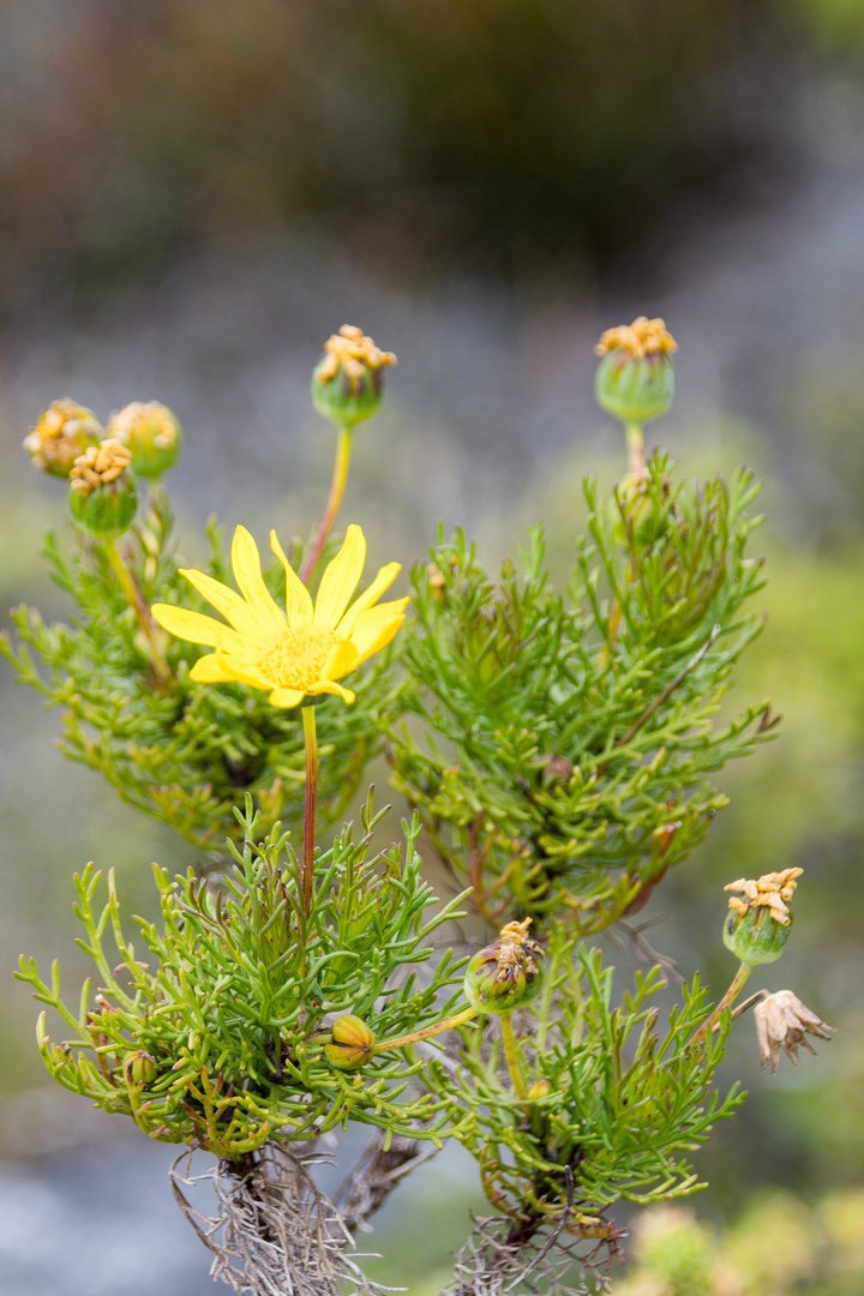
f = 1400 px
<question>I'm curious how wide the orange-tipped bud cluster at (635, 370) is. [cm] Round it.</question>
<answer>1 centimeter</answer>
<question>The yellow petal at (255, 585) and the orange-tipped bud cluster at (635, 370): which of them is farther from the lens?</question>
<answer>the orange-tipped bud cluster</answer>
<question>Guess how far the dried grey twig at (377, 1179) is from the lens. [cm] Round it.</question>
<answer>19 centimeters</answer>
<question>Next, the distance between the dried grey twig at (377, 1179) and the orange-tipped bud cluster at (635, 370). [cm] Round it.</question>
<answer>12 centimeters</answer>
